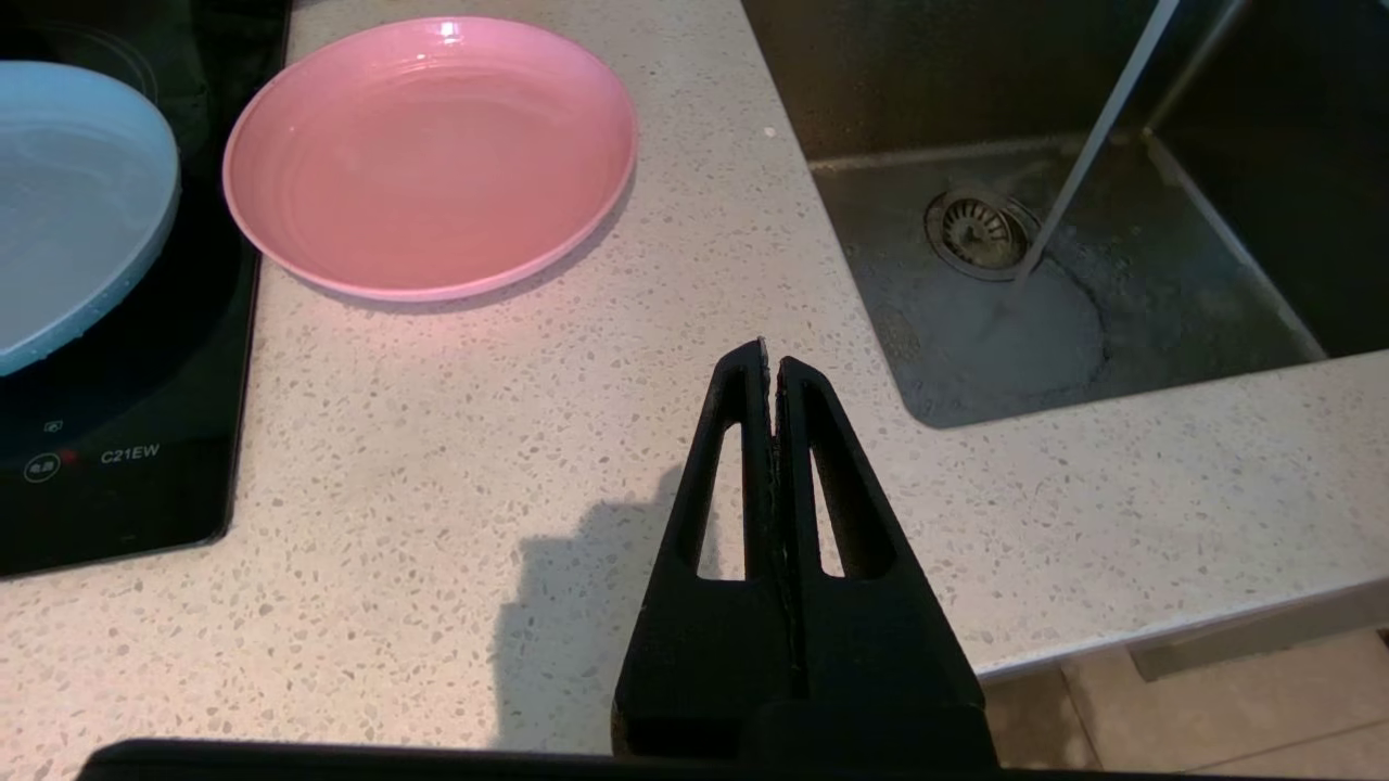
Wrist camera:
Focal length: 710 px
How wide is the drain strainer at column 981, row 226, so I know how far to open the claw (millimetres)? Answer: approximately 98 mm
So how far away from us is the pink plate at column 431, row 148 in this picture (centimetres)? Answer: approximately 37.7 cm
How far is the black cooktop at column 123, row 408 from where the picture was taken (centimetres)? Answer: approximately 29.1 cm
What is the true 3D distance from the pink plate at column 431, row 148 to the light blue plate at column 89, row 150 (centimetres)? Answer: approximately 16.1 cm
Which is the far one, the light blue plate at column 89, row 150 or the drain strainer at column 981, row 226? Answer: the drain strainer
